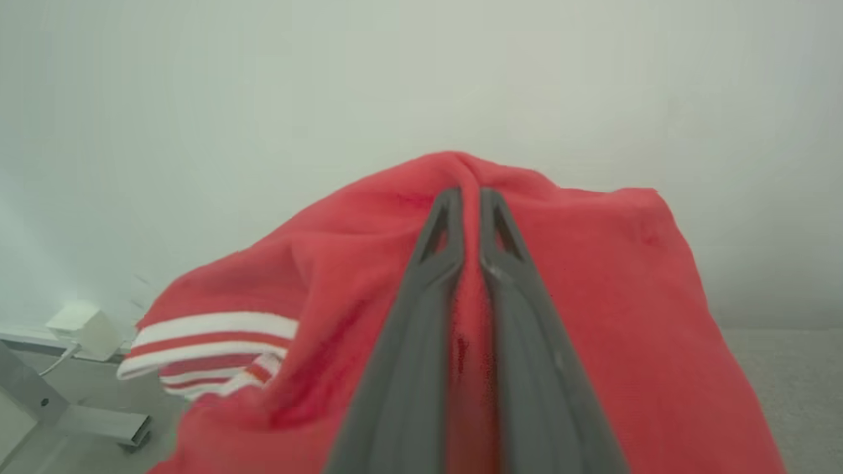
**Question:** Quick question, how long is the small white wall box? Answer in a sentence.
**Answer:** Measured end to end, the small white wall box is approximately 0.120 m.

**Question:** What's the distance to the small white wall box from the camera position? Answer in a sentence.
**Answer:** In this image, the depth of the small white wall box is roughly 0.657 m.

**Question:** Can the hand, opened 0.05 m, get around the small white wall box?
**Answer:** No.

